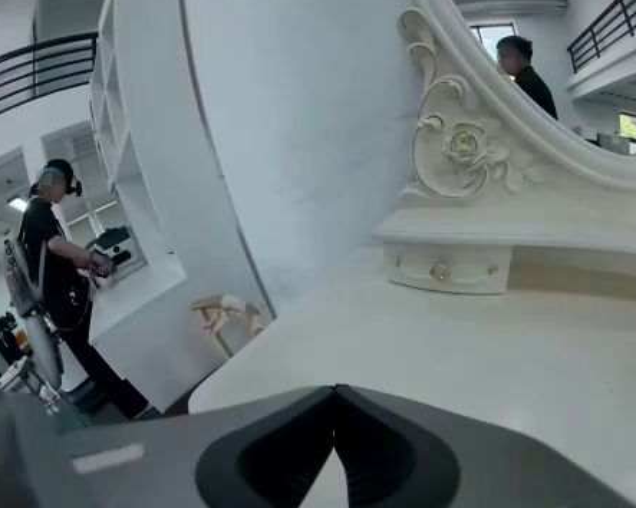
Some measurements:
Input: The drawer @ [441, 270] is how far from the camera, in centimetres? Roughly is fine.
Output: Close to 27 centimetres.
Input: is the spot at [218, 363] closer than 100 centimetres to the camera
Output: Yes
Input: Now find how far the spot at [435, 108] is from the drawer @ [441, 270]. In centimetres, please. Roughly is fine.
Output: I'd say 26 centimetres.
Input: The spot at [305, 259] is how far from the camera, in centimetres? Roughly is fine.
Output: The depth is 69 centimetres.
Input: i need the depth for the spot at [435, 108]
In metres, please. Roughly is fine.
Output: 0.29 metres from the camera.
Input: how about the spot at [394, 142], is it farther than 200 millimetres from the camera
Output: Yes
